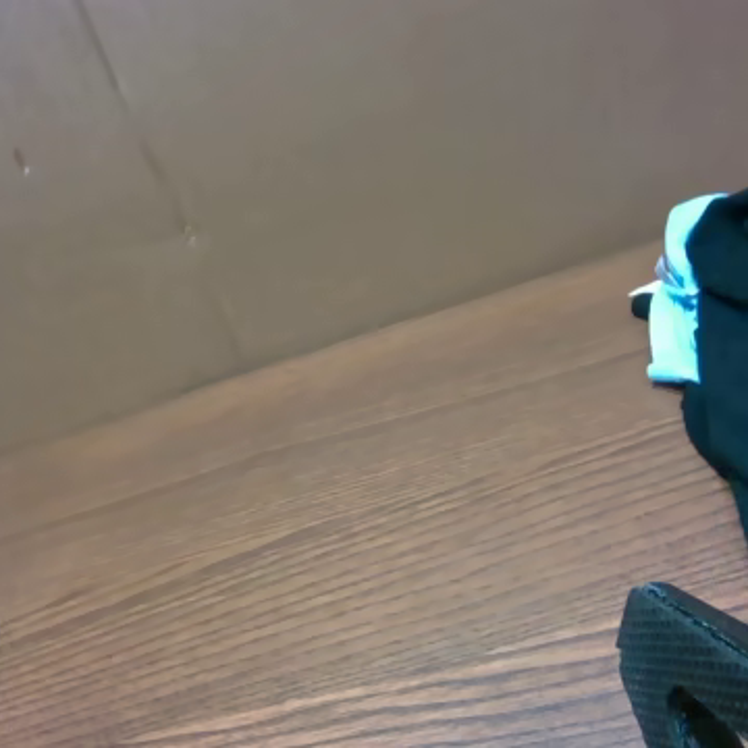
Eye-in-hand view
the fabric near (674, 370) distance from fingertips - 381 mm
